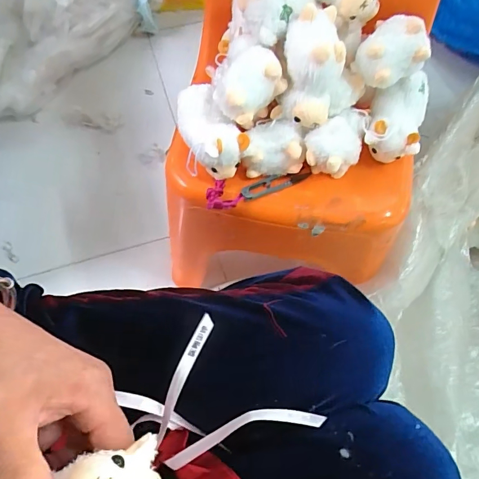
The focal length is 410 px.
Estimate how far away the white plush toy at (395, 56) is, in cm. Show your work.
Endpoints: (356, 51), (431, 51)
Real size ~ 8.8 cm
Size in pixels = 431 - 356 = 75 px
Depth = focal length * real size / size in pixels = 410 * 8.8 / 75 = 48.1 cm
